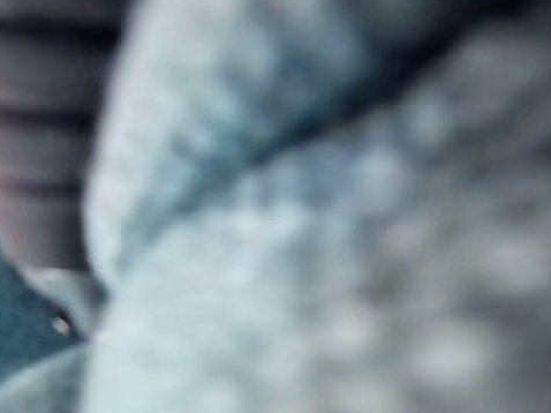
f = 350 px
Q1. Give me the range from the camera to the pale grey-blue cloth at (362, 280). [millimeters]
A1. 69

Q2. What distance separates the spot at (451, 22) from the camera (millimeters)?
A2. 85

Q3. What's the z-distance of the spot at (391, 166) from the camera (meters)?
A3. 0.081

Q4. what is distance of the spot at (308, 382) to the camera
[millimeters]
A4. 60

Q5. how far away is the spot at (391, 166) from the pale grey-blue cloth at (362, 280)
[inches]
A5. 1.1

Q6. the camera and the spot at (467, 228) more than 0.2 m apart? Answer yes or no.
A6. No

